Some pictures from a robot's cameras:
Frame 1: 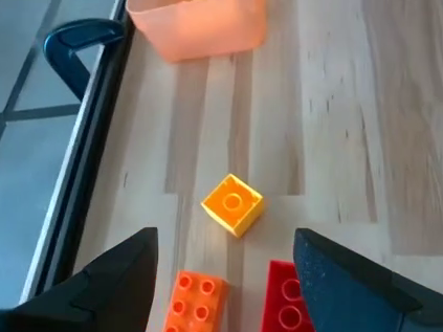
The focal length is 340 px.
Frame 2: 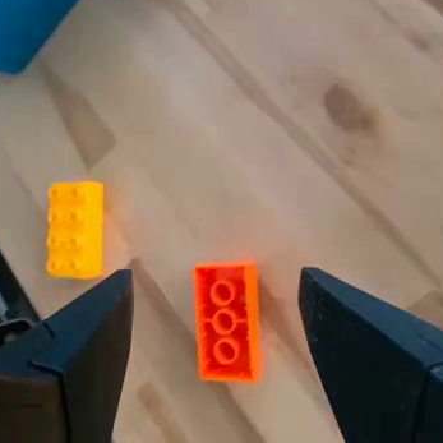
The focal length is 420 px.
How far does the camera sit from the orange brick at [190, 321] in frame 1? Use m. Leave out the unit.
0.213

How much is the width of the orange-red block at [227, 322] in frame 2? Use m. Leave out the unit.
0.034

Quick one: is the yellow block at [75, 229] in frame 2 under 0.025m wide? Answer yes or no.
no

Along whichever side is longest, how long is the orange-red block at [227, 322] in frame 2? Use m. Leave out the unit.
0.066

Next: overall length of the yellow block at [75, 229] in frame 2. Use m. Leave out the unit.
0.063

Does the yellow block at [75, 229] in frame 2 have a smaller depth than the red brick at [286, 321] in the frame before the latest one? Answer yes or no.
no

